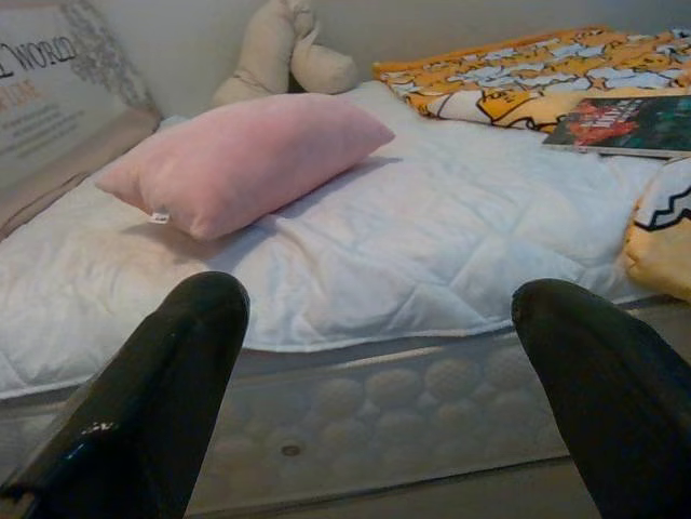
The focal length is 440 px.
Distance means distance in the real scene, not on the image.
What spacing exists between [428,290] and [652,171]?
1.137ft

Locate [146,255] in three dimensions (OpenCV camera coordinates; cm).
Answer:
(-29.2, -0.9, 64.0)

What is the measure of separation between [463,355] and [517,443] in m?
0.18

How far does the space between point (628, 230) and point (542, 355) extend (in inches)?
19.59

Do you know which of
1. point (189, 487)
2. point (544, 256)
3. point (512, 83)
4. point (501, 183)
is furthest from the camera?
point (512, 83)

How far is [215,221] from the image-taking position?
1.779 feet

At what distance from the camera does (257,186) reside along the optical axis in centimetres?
58.8

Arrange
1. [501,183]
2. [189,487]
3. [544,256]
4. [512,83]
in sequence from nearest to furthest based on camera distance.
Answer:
1. [189,487]
2. [544,256]
3. [501,183]
4. [512,83]

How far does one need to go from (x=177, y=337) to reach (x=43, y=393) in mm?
578

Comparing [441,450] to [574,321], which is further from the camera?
[441,450]

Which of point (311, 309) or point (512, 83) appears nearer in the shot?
point (311, 309)

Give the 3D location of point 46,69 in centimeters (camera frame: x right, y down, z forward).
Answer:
(-79.0, -50.2, 116.2)

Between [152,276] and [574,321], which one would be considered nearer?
[574,321]

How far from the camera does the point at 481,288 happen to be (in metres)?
0.50

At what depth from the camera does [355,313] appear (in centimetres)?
50.6

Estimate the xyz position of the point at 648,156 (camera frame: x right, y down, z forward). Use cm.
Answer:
(40.7, -14.4, 60.6)

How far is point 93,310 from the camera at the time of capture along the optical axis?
1.834 feet

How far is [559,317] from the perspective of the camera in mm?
86

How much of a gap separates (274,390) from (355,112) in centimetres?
44.4

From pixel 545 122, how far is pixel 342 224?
430 mm

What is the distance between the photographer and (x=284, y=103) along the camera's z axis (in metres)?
0.66

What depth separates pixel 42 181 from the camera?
3.290 feet

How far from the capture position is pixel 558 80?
1041 mm
